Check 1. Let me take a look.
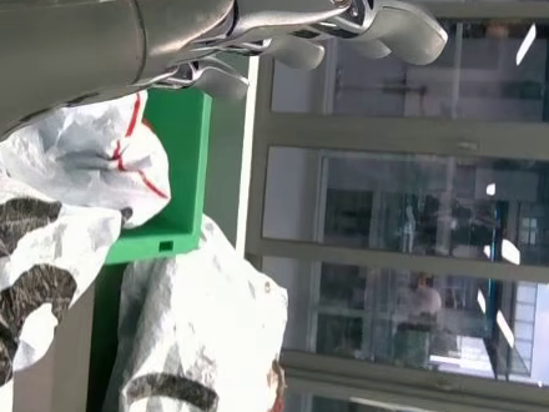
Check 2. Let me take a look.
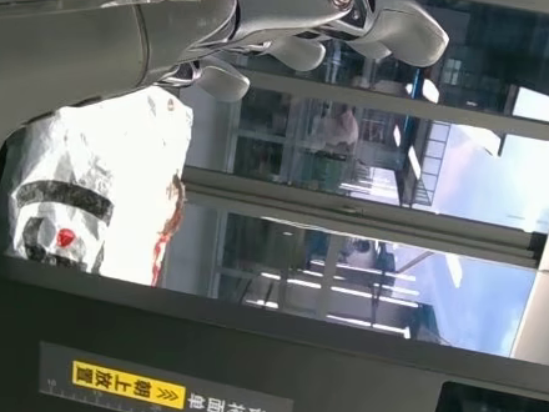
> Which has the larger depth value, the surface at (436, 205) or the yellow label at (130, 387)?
the surface at (436, 205)
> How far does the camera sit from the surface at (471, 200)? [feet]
about 7.5 ft
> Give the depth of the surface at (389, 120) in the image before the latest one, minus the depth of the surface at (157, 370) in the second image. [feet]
6.1 ft
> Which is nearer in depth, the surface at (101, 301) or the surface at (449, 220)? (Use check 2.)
the surface at (101, 301)
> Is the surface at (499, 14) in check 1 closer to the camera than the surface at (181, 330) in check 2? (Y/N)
N
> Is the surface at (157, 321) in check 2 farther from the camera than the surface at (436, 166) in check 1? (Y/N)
N
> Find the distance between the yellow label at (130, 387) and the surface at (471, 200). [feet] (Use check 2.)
about 6.9 ft
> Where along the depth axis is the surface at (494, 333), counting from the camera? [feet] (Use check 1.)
about 7.0 ft
